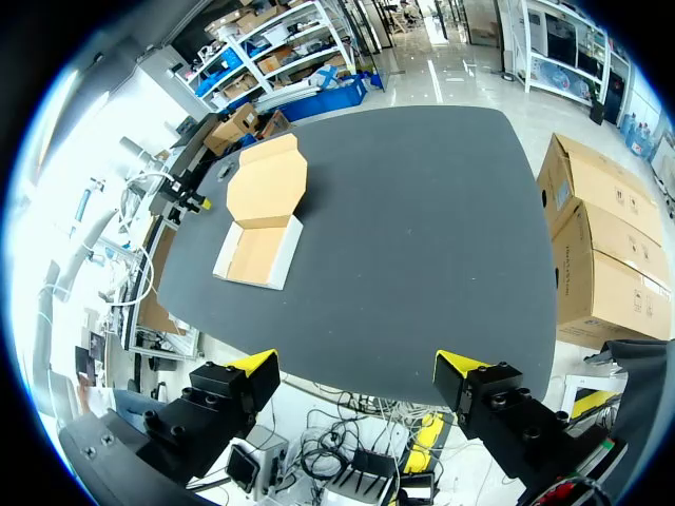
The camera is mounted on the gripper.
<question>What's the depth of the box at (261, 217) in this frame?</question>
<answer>0.445 m</answer>
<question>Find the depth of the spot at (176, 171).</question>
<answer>1.462 m</answer>
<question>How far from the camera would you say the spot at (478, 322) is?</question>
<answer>0.276 m</answer>
